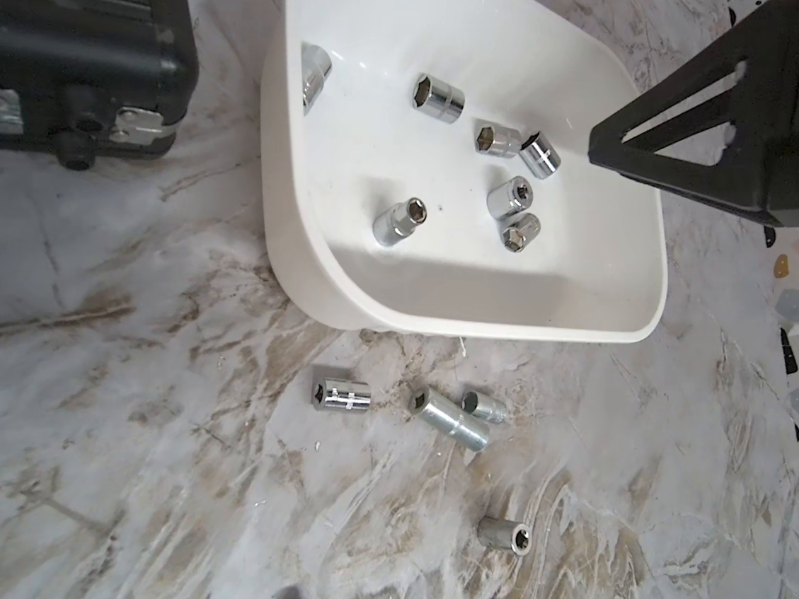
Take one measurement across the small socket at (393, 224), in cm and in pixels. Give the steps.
True size ≈ 3.0 cm
Opposite edges: (374, 235), (426, 207)
Size in pixels = √((426 − 374)² + (235 − 207)²) = 59 px
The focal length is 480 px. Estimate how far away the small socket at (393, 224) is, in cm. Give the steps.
Distance = focal length × true size / size in pixels = 480 × 3.0 / 59 = 24.4 cm
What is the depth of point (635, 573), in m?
0.352
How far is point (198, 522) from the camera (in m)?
0.199
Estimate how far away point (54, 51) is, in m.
0.135
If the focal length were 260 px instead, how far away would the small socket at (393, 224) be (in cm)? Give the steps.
Distance = focal length × true size / size in pixels = 260 × 3.0 / 59 = 13.2 cm
